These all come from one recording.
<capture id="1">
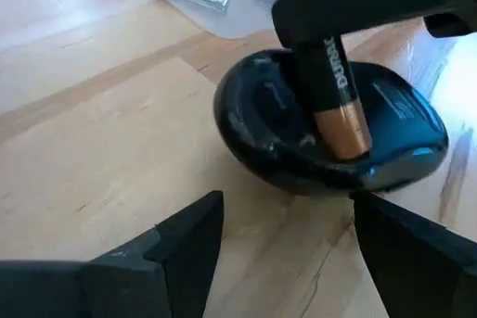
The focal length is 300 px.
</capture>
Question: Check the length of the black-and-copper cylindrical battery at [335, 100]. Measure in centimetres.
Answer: 3.8

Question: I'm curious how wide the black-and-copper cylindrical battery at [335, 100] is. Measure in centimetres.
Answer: 1.5

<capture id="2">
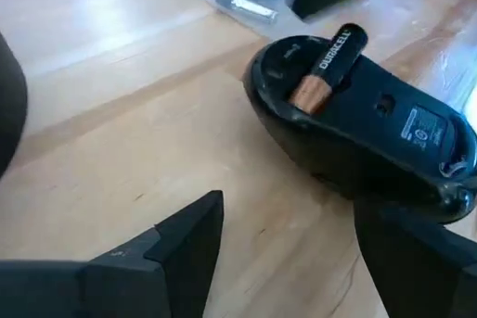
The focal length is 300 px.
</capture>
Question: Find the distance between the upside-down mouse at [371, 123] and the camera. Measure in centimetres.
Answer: 11.9

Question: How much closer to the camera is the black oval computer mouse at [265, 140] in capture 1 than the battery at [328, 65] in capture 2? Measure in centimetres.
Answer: 3.1

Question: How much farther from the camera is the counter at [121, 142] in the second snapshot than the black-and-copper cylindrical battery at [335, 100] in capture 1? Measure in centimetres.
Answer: 4.1

